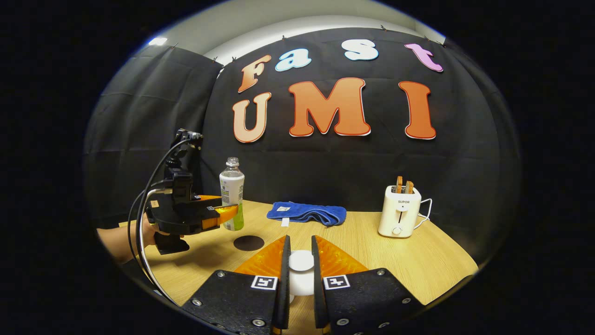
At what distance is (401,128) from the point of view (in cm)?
41.0

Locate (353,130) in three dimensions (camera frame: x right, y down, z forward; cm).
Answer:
(20.0, -17.2, 50.2)

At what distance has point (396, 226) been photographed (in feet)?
1.00

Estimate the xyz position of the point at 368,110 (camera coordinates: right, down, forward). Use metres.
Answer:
(0.257, -0.255, 0.457)

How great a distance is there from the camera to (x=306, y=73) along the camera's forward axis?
0.55 meters

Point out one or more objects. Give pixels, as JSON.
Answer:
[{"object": "lid", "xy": [301, 262]}]

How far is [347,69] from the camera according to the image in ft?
1.50

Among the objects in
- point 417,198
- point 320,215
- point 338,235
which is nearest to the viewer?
point 417,198

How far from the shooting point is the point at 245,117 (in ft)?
2.35

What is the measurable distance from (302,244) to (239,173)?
269 millimetres

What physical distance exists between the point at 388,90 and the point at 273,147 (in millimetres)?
579

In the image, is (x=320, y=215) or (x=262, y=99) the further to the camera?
(x=262, y=99)

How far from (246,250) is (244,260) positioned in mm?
49

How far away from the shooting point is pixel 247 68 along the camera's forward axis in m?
0.69

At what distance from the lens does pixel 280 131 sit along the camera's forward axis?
64.4 centimetres

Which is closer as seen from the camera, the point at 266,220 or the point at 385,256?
the point at 385,256

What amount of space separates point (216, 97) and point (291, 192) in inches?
37.34

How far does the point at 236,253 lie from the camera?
29.9 centimetres
